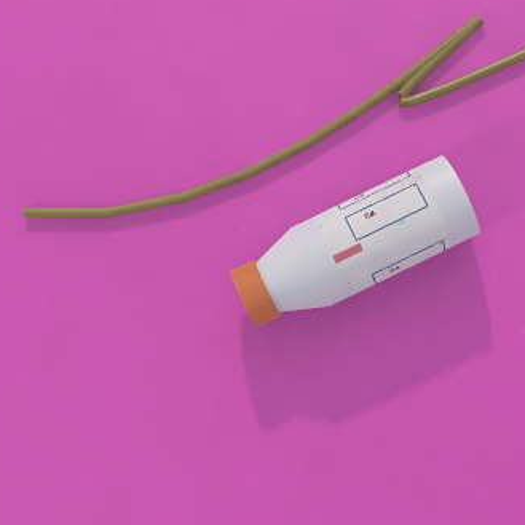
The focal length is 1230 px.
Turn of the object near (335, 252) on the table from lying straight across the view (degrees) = 25
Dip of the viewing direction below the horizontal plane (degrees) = 84
